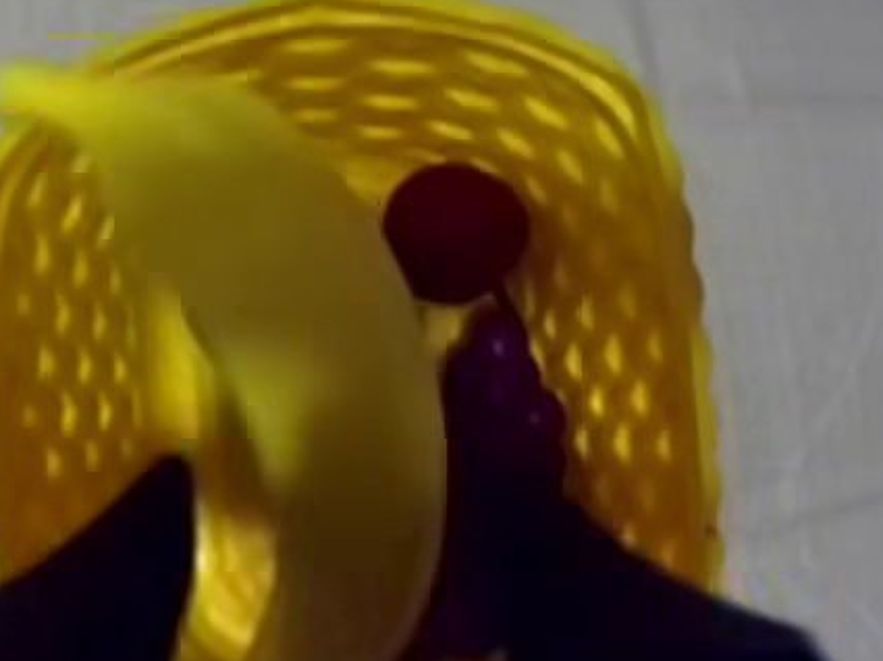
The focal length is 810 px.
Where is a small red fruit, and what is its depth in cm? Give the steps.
Location: (456, 231)
Opposite edges: (428, 167), (490, 292)
Size in the image = sqrt((490 - 428)^2 + (292 - 167)^2) = 140 px
Physical size: about 4.4 cm
Depth = focal length * physical size / size in the image = 810 * 4.4 / 140 = 25.5 cm
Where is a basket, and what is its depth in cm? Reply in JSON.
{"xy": [335, 15], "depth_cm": 19.0}
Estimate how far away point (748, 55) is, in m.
0.305
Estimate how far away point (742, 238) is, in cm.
29.3
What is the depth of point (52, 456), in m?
0.186
